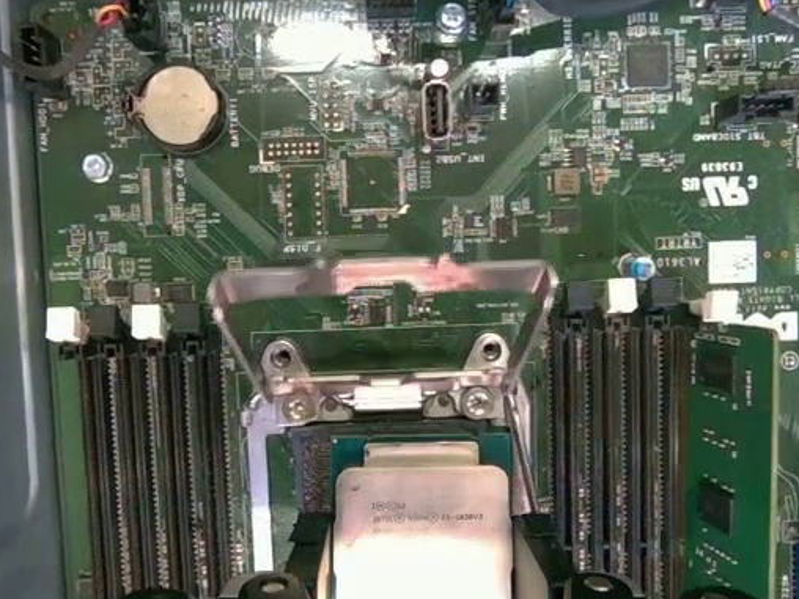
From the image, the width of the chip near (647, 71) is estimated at 0.01 metres.
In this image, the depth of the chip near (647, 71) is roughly 0.16 metres.
